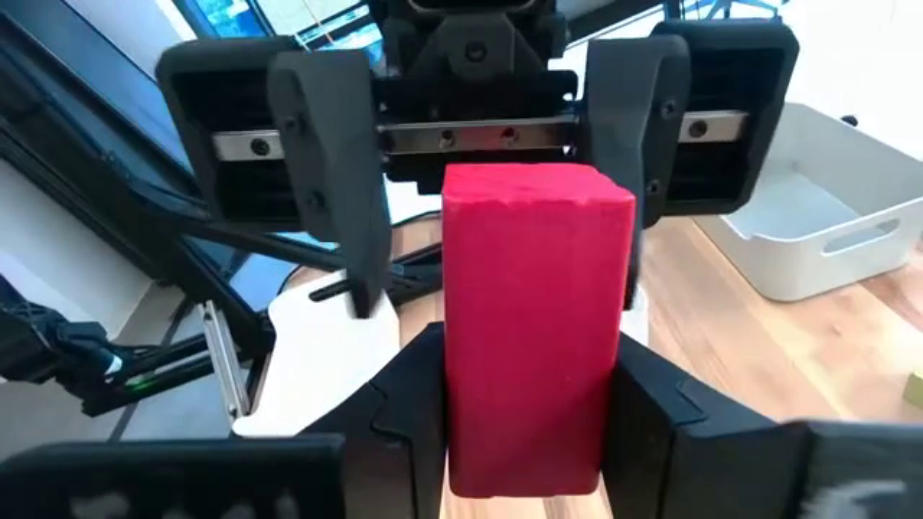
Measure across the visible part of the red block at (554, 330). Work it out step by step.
Physical size ≈ 2.9 cm
Edge pixels: (447, 330), (617, 330)
Size in pixels = 617 - 447 = 170 px
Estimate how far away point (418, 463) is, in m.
0.072
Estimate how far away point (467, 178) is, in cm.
8.6
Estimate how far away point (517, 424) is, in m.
0.085
